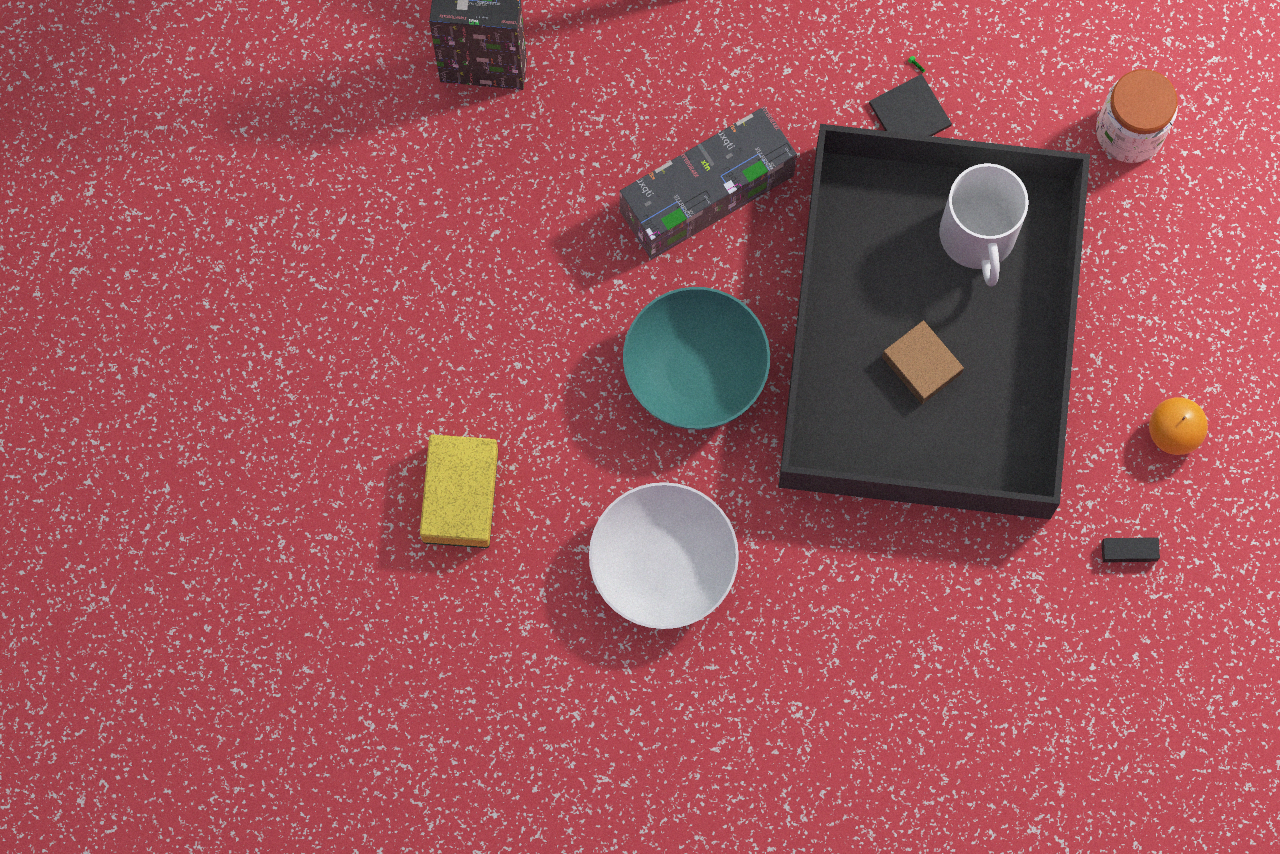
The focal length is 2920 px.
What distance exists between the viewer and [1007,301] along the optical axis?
325.7 centimetres

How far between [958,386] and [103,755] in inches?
39.99

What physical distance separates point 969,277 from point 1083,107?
245 millimetres

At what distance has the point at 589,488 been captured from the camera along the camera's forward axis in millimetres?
3206

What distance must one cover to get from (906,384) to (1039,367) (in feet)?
0.49

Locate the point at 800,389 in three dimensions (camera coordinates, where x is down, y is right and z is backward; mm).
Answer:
(-42, 178, -3232)

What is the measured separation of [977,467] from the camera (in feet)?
10.53

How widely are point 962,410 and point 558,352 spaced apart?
1.484ft

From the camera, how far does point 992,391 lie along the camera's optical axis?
127.21 inches

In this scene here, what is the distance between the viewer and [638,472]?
126.41 inches

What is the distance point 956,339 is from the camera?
324.6 centimetres

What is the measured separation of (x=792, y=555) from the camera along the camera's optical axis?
3.19 meters

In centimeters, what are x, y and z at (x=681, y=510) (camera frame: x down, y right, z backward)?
(9.1, 4.5, -318.4)

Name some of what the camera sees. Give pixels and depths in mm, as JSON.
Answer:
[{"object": "box", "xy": [707, 182], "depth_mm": 3219}, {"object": "bowl", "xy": [696, 358], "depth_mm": 3240}]

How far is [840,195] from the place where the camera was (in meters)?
3.29
